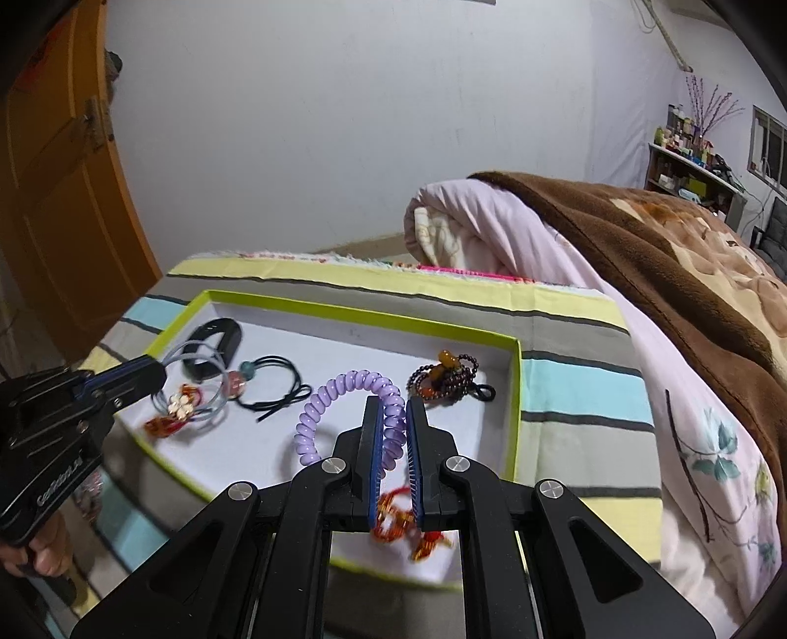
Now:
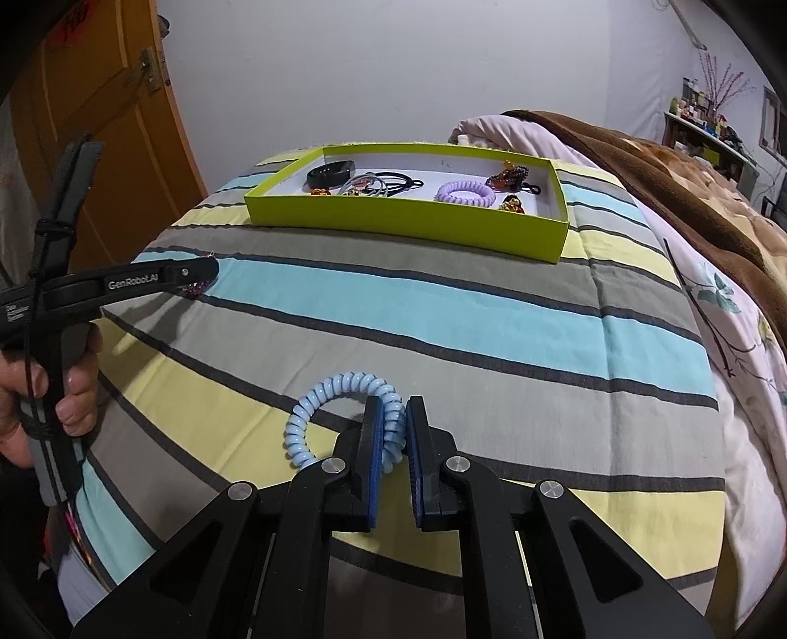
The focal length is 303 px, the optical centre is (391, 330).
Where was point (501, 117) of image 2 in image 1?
[468, 184]
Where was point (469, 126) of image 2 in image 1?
[429, 196]
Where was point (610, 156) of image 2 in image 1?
[603, 238]
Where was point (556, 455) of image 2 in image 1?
out of view
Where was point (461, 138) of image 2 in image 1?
[419, 212]
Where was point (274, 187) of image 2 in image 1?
hidden
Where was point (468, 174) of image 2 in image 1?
[389, 352]
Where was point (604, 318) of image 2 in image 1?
out of view
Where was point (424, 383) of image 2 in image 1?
out of view
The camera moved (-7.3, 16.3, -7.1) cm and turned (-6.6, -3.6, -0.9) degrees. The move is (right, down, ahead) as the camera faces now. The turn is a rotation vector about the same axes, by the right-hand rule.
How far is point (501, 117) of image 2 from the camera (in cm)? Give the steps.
In image 1: (468, 184)
Lens distortion: too large to triangulate
Depth by eye ≈ 52.1 cm
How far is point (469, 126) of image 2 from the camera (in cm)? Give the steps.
In image 1: (429, 196)
Lens distortion: too large to triangulate
Depth by eye ≈ 57.7 cm
